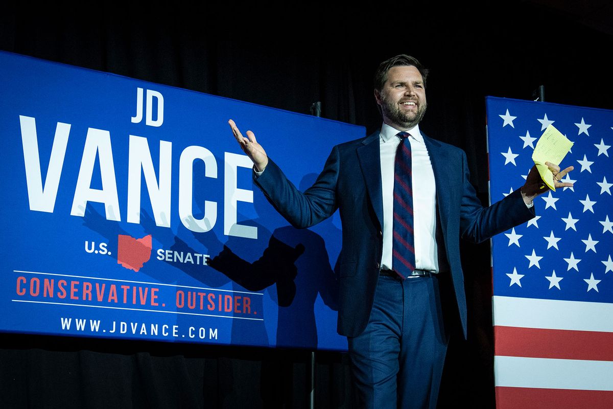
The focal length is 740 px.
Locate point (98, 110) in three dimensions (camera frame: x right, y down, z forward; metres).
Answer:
(-0.82, -0.37, 2.91)

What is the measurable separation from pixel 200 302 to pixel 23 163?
2.80ft

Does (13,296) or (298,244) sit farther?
(298,244)

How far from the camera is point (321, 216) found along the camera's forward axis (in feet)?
8.38

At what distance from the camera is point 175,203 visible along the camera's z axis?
3.01 m

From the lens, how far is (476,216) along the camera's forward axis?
263 cm

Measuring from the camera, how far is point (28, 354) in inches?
110

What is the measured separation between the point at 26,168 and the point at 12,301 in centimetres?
49

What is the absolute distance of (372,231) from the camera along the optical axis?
2434 mm

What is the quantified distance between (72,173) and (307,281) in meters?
1.09

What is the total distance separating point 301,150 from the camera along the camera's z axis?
11.1 feet

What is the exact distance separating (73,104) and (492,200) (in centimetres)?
184

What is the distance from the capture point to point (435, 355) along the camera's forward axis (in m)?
2.34

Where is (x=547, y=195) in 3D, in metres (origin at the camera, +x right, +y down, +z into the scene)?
(1.13, -0.04, 3.47)

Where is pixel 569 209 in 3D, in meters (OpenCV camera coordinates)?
(1.23, 0.02, 3.47)

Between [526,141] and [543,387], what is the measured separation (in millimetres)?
1130

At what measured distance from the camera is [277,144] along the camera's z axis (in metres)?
3.34

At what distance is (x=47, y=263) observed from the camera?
105 inches

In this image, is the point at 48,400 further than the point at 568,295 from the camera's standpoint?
No

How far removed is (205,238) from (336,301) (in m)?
0.67
